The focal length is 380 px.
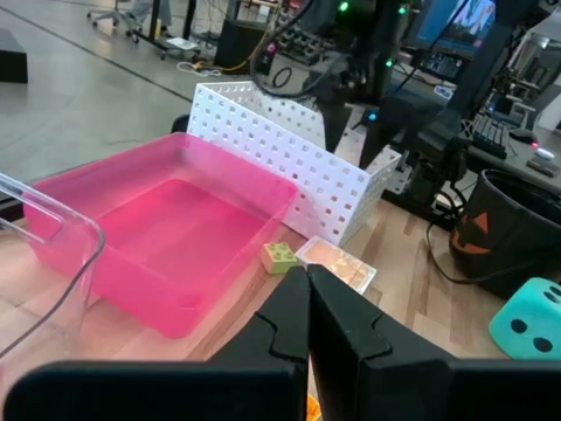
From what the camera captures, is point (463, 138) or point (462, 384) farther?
point (463, 138)

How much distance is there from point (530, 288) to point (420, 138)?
0.986 feet

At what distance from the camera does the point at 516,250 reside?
49.7 cm

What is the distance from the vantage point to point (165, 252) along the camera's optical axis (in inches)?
16.07

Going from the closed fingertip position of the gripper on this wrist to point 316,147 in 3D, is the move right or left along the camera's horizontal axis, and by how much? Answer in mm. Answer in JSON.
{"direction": "right", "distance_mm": 36}

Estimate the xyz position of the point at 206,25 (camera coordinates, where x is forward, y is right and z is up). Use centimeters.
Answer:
(474.2, -93.7, 233.1)

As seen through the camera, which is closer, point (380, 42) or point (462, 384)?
point (462, 384)

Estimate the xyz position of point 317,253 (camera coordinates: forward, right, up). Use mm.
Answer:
(462, 44, -52)

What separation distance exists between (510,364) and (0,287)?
0.376 metres

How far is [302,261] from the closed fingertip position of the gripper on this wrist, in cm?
33.5

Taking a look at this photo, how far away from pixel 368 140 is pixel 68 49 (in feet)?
14.041

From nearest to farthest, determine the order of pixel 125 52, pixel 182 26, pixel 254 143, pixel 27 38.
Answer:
pixel 254 143 < pixel 27 38 < pixel 125 52 < pixel 182 26

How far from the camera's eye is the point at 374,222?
62.2cm

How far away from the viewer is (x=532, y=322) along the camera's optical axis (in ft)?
1.384

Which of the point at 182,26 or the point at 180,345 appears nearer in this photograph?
the point at 180,345

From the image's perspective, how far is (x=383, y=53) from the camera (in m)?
0.446

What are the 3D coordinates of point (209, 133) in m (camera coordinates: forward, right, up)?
(0.545, -0.102, 0.110)

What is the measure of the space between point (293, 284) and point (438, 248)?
1.919 feet

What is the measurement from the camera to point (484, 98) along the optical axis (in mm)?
631

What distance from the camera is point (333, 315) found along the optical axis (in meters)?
0.074

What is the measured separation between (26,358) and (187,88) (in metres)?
3.903

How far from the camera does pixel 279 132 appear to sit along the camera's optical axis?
49.1cm

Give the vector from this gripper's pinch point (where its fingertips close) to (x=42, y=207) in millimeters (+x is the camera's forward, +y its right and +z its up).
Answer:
(156, -178, 22)

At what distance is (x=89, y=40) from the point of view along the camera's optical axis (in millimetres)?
4196

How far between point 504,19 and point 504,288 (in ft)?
1.291

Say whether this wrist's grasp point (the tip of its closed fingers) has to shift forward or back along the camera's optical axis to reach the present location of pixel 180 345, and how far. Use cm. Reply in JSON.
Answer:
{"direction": "forward", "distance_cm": 20.8}

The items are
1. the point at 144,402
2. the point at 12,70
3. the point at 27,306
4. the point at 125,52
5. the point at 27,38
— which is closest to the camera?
the point at 144,402
